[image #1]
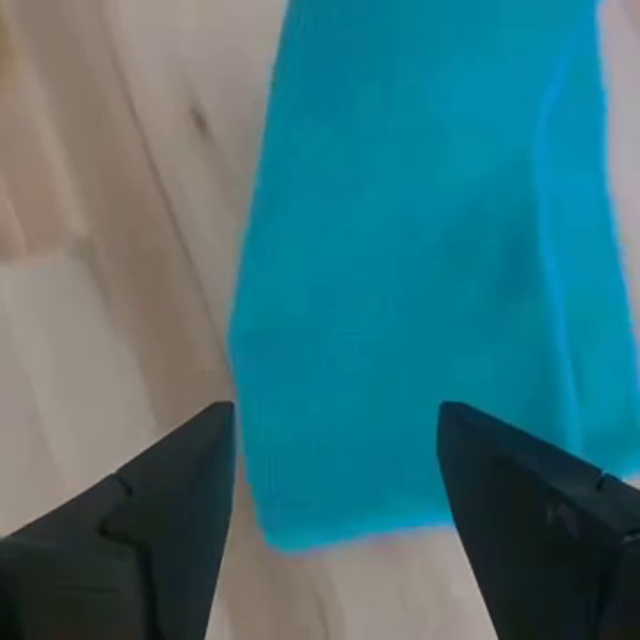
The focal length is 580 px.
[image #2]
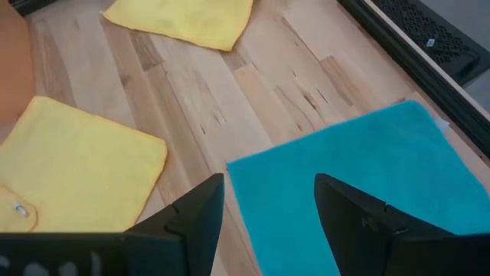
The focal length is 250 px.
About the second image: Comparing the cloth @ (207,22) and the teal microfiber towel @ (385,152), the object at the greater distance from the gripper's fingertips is the cloth.
